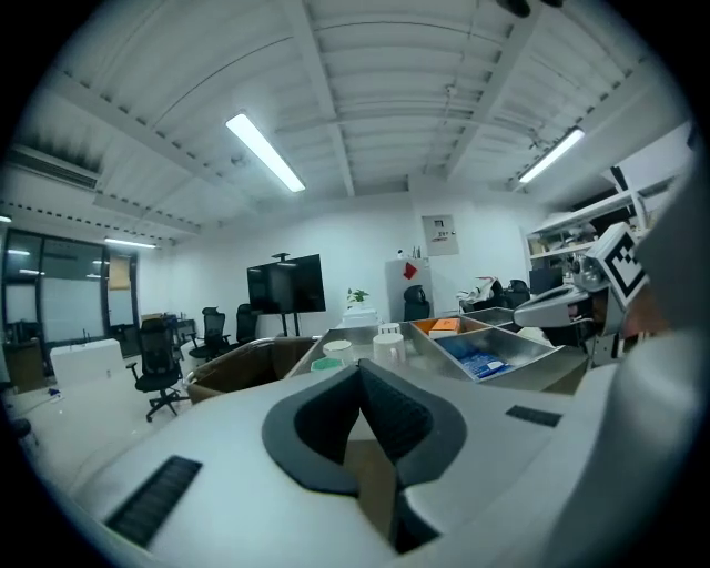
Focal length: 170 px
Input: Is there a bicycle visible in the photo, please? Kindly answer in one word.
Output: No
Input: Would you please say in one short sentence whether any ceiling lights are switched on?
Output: Yes, there are ceiling lights switched on.
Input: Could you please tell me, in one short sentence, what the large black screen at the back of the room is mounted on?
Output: The black screen is mounted on a dark stand.
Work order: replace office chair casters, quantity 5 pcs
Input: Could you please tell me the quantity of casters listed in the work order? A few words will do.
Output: 5 pcs
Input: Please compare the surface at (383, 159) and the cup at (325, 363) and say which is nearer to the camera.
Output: cup at (325, 363)
